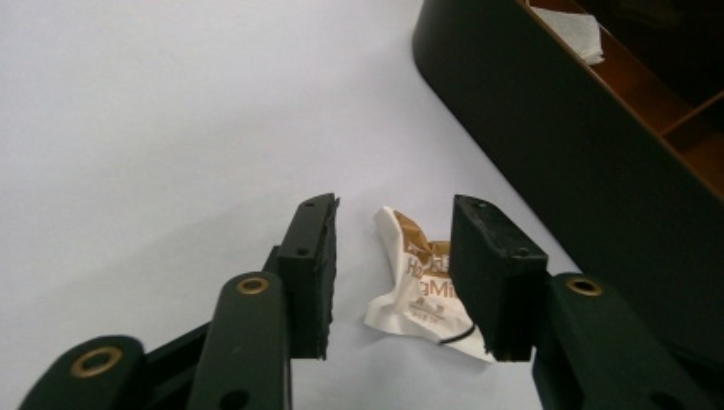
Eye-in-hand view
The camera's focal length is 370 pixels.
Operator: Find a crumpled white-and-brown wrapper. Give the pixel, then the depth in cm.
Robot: (x=415, y=286), 13.5 cm
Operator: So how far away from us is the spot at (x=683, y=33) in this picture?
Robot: 19.0 cm
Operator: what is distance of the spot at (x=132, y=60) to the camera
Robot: 16.9 cm
